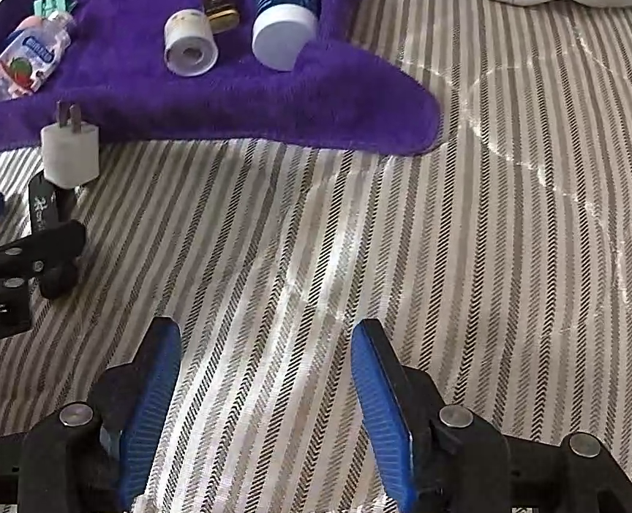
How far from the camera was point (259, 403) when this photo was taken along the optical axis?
0.164 meters

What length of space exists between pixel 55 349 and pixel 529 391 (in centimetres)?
20.5

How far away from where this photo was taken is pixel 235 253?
193 mm

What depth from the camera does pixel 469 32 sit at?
0.752 feet

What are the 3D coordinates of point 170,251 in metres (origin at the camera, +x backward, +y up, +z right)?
(-0.198, 0.002, -0.066)

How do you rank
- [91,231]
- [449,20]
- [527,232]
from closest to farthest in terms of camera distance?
[527,232]
[91,231]
[449,20]

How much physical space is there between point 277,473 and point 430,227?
0.376ft

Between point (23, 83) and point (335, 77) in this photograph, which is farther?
point (23, 83)

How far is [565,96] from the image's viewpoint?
7.93 inches

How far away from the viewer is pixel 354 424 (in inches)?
6.14

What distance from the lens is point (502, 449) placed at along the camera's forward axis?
2.83 inches

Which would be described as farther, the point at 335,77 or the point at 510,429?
the point at 335,77

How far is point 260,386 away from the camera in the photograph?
16.6cm

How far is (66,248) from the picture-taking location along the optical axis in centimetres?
18.7

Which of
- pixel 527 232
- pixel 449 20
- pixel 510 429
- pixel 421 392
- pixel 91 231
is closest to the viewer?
pixel 421 392

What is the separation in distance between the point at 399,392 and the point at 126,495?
0.057 meters

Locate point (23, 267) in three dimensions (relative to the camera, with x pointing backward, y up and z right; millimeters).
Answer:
(-159, -7, -121)

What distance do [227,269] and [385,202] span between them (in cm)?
7.4

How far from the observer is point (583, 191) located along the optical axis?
0.179m

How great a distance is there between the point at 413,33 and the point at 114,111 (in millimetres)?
175

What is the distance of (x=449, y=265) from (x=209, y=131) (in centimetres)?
13.1

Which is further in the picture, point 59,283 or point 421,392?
point 59,283

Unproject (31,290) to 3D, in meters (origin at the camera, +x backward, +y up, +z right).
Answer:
(-0.199, -0.021, -0.146)
